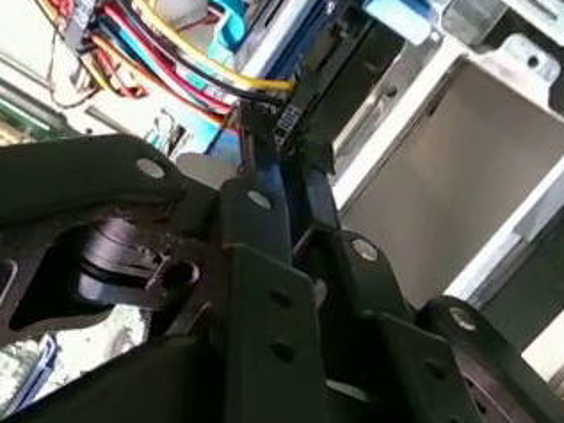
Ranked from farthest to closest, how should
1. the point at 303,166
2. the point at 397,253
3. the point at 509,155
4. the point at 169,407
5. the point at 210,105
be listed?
1. the point at 397,253
2. the point at 509,155
3. the point at 210,105
4. the point at 303,166
5. the point at 169,407

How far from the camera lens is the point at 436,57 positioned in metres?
0.188

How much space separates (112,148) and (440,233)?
179mm

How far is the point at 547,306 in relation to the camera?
197 mm

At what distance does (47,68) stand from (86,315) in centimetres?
25.2

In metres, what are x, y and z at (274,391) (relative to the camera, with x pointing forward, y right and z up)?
(0.076, -0.001, -0.019)

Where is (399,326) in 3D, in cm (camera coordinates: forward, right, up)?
(10.1, 1.7, -1.6)

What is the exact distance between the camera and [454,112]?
1.019ft

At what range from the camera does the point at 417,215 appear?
295 mm

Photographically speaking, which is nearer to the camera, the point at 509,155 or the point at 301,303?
the point at 301,303

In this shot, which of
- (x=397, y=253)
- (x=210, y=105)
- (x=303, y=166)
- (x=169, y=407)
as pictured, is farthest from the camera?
(x=397, y=253)

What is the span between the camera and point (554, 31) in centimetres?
17.3

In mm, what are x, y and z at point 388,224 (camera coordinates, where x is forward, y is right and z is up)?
(316, 47, -6)

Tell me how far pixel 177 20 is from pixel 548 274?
0.687 feet

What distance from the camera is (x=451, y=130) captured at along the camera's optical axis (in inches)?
12.04

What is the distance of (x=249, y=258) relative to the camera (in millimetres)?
98

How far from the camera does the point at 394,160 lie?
13.89 inches

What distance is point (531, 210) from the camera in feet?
0.632

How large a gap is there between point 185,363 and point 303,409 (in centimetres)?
1.7

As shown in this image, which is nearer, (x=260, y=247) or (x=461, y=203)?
(x=260, y=247)

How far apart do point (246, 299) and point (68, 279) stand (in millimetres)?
34

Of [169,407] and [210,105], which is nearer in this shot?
[169,407]
